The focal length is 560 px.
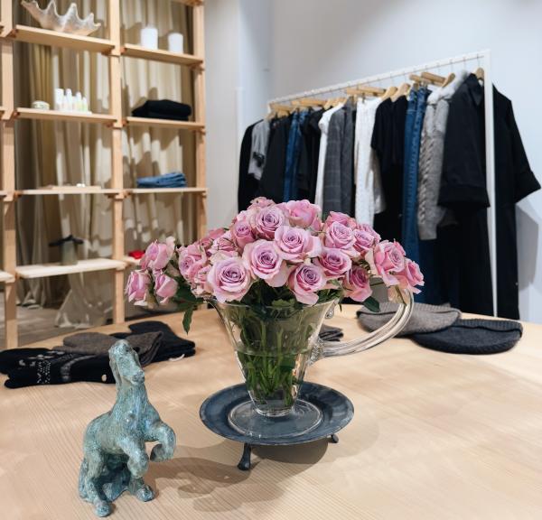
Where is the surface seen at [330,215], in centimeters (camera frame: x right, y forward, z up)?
(8, 79, 6)

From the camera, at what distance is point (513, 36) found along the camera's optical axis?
2.71 metres

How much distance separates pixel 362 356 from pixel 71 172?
11.6 ft

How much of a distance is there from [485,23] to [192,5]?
5.89 feet

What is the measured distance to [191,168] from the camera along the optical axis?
461 cm

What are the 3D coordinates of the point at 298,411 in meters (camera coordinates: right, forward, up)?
(0.04, 0.85, -0.23)

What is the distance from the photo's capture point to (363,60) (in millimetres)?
3463

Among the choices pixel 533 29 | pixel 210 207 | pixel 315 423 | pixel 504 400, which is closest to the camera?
pixel 315 423

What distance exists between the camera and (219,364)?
1.19 meters

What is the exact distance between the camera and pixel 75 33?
3057 mm

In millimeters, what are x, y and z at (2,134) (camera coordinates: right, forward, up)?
(-1419, 2932, 665)

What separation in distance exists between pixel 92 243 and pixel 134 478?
12.4 ft

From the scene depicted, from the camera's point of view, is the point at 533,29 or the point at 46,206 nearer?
the point at 533,29

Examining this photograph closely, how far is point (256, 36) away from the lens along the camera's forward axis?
13.3 ft

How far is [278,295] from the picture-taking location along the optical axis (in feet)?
2.42

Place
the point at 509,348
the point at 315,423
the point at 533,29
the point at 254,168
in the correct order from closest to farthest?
1. the point at 315,423
2. the point at 509,348
3. the point at 533,29
4. the point at 254,168

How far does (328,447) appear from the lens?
2.66ft

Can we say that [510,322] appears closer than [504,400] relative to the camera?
No

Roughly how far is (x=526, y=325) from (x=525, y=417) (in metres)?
0.62

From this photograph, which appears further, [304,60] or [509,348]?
[304,60]

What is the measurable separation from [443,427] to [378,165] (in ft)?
6.95

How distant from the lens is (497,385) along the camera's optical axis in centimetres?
105

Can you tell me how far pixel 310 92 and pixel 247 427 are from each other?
9.40ft
